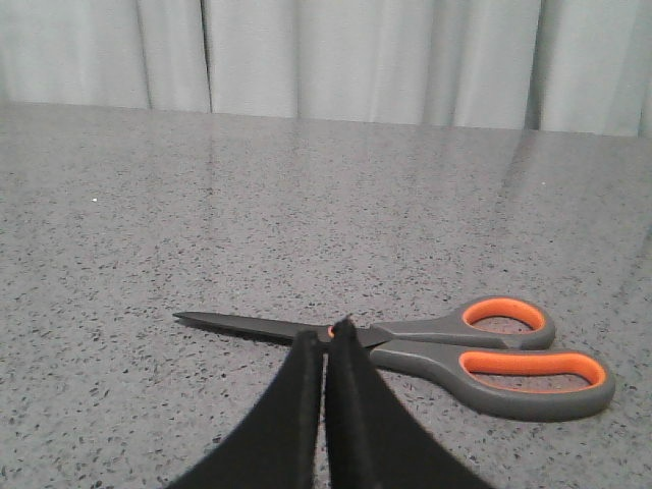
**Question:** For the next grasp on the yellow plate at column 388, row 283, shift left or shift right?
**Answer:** I don't see a yellow plate.

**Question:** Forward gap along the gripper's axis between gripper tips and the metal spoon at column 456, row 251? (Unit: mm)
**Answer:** I'd need a view that shows the metal spoon, and this one doesn't.

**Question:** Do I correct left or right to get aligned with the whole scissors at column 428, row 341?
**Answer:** Right, judging by the image.

